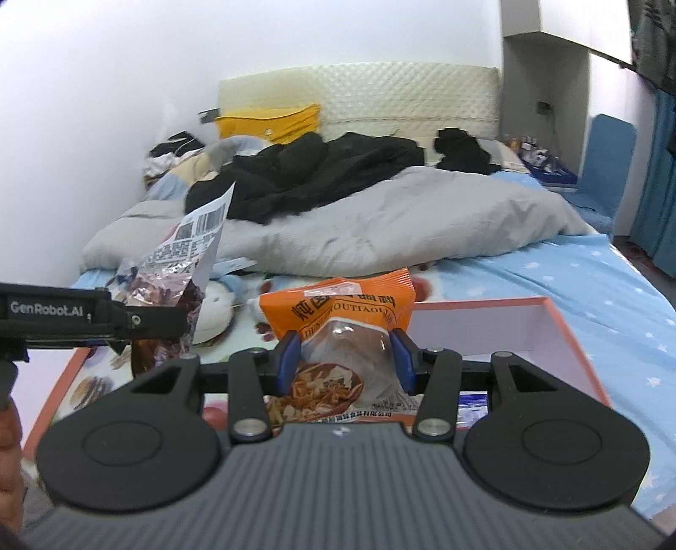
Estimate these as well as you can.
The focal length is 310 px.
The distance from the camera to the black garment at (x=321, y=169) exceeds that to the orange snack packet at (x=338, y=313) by 2.5ft.
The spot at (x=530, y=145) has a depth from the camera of 5.7ft.
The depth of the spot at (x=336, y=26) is 5.0ft.
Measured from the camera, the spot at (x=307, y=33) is 5.1ft away.
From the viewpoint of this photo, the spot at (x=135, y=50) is 4.3ft away.
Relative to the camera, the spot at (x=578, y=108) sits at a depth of 4.2ft.
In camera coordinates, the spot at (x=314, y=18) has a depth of 4.9ft.
